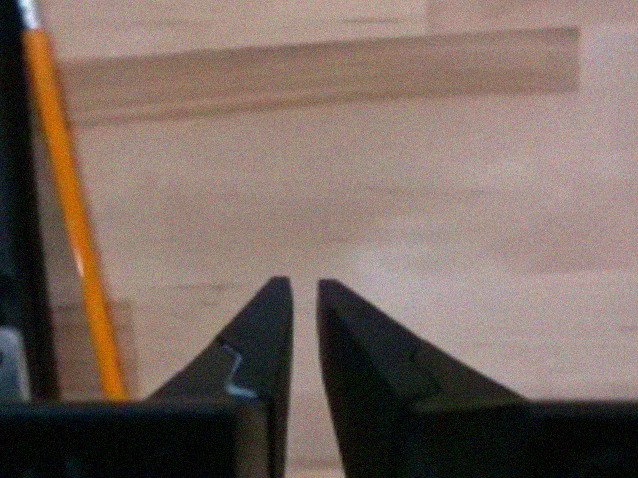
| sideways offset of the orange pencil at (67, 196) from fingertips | left 0.08 m |
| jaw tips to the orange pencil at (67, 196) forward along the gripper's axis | 0.08 m |
